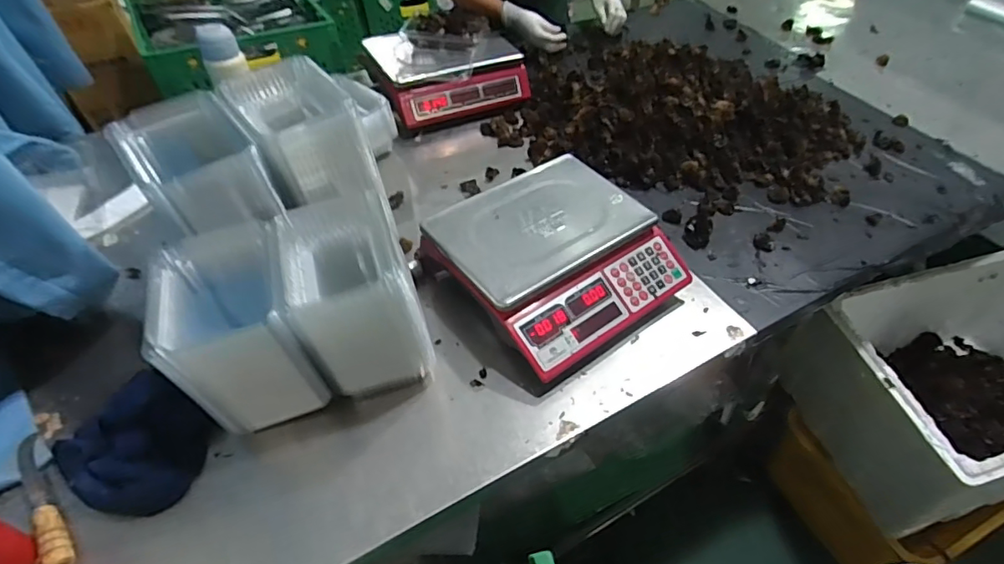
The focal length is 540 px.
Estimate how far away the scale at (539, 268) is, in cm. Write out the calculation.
Endpoints: (497, 332), (655, 214)
True size ≈ 30.3 cm
Apparent size = √((655 − 497)² + (332 − 214)²) = 197 px
Depth = focal length × true size / apparent size = 540 × 30.3 / 197 = 83.1 cm
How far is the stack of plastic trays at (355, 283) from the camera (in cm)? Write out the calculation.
Endpoints: (322, 200), (378, 391)
True size ≈ 26.2 cm
Apparent size = √((378 − 322)² + (391 − 200)²) = 199 px
Depth = focal length × true size / apparent size = 540 × 26.2 / 199 = 71.1 cm
